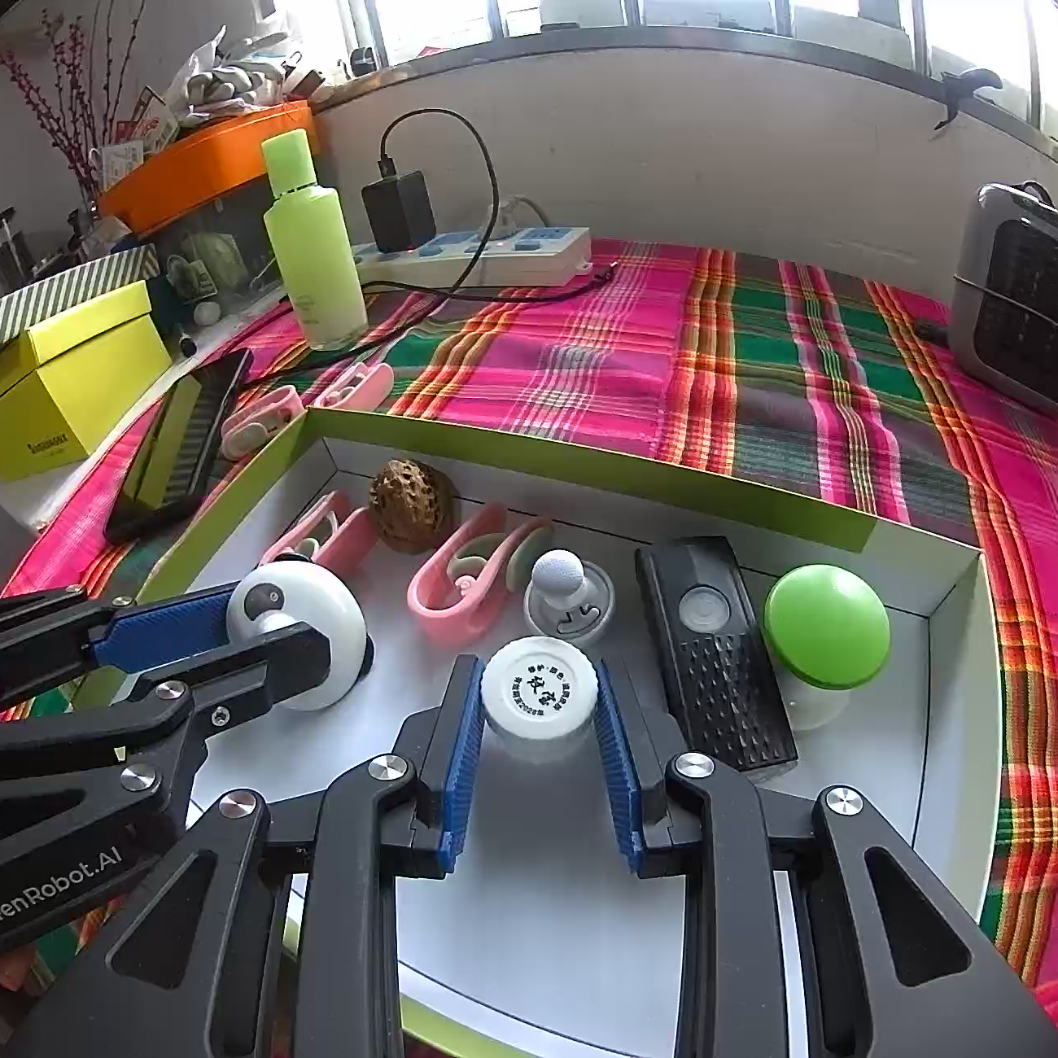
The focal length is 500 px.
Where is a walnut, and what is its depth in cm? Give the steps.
Pixel: (412, 505)
Opposite edges: (408, 553), (418, 461)
Size in pixels = √((418 - 408)² + (553 - 461)²) = 93 px
Physical size ≈ 3.0 cm
Depth = focal length · physical size / size in pixels = 500 · 3.0 / 93 = 16.1 cm
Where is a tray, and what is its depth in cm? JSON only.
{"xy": [945, 733], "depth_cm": 9.2}
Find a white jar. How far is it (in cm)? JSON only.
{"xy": [538, 692], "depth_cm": 10.8}
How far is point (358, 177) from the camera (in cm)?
44.8
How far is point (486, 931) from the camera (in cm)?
9.3
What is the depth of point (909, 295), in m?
0.287
